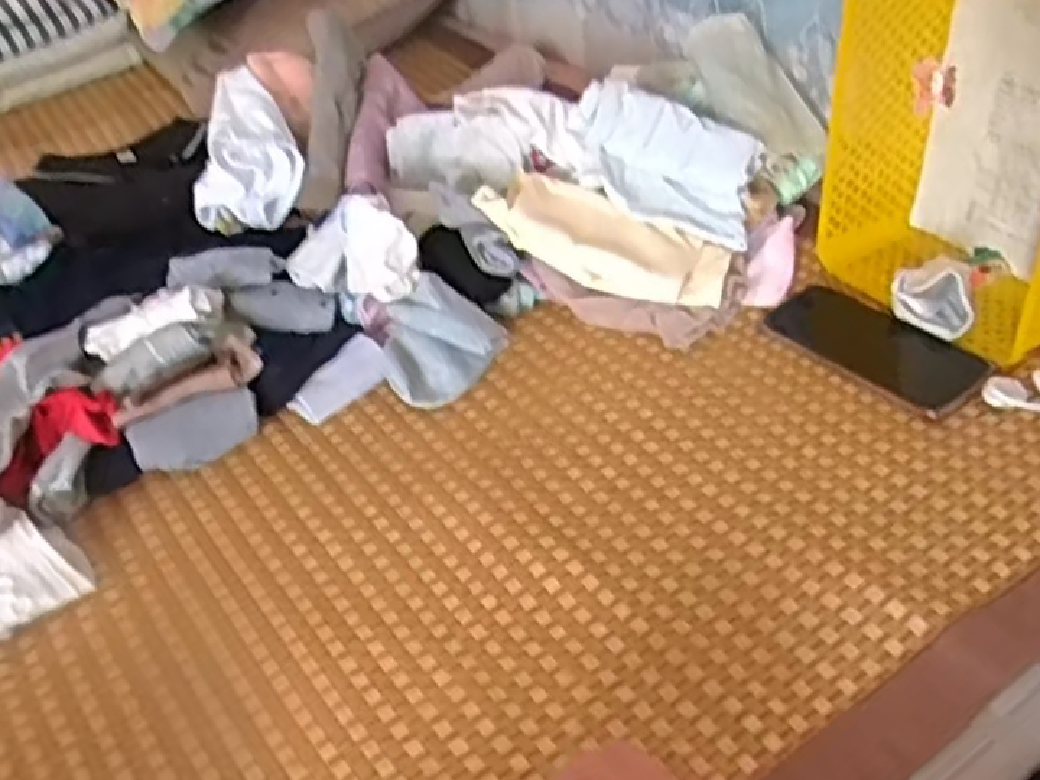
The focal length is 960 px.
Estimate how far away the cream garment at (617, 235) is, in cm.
81.3
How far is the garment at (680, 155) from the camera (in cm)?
81.6
